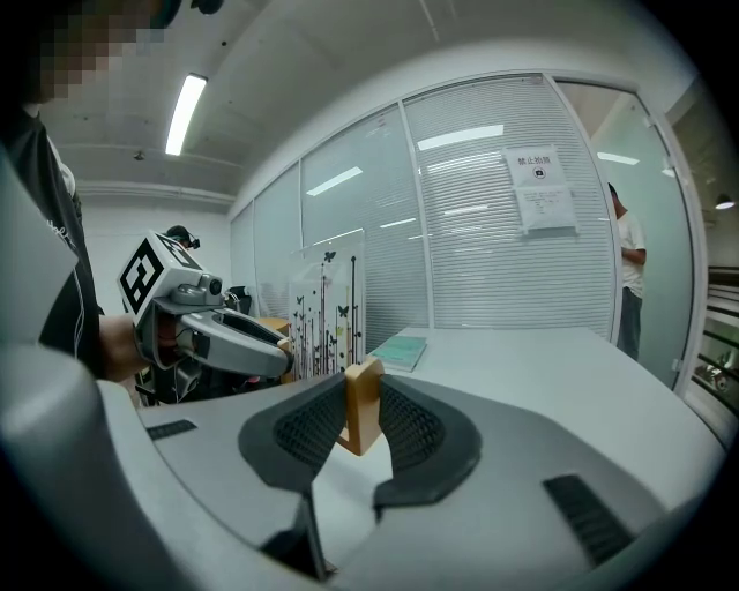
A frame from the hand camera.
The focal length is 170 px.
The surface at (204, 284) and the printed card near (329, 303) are 0.16 m apart.
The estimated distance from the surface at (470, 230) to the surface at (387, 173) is 0.67 m.
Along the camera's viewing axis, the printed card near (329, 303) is 0.11 m out.
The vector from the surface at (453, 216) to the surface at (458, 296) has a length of 0.45 m.
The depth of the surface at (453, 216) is 0.88 m.
